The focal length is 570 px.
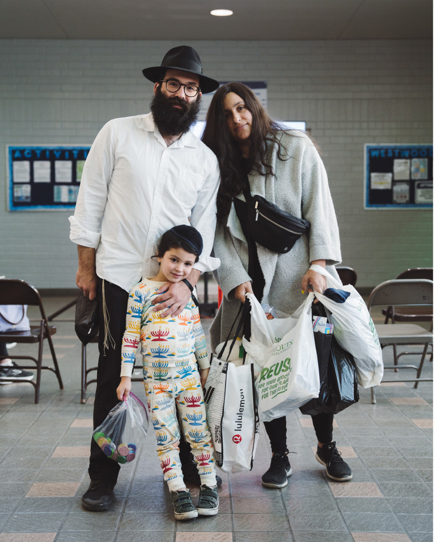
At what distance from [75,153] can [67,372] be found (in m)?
4.54

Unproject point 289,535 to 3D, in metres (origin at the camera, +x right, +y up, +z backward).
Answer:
(0.25, -0.93, -1.99)

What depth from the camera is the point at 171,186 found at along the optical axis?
2.12m

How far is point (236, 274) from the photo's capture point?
7.39ft

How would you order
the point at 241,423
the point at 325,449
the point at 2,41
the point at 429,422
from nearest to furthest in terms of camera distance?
the point at 241,423
the point at 325,449
the point at 429,422
the point at 2,41

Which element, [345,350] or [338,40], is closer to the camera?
[345,350]

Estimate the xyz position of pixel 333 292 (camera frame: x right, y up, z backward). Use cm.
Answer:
(44, -8, -212)

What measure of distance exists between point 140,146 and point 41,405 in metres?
2.07

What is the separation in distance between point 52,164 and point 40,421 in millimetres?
5475

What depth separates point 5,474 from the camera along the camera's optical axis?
2494 millimetres

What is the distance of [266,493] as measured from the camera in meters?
2.30

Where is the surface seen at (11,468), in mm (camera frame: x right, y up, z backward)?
(-935, -896, -2570)

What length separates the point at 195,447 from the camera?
212cm

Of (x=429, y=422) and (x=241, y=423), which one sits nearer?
(x=241, y=423)

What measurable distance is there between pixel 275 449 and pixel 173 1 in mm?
5714

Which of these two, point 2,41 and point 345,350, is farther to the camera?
point 2,41

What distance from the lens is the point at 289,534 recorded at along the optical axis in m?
1.99

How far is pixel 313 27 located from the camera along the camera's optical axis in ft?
24.2

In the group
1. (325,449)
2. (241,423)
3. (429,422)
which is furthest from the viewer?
(429,422)

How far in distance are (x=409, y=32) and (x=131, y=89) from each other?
386 cm

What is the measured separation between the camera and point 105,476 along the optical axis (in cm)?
221

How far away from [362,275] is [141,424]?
21.4 feet

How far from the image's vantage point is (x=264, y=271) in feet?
7.43
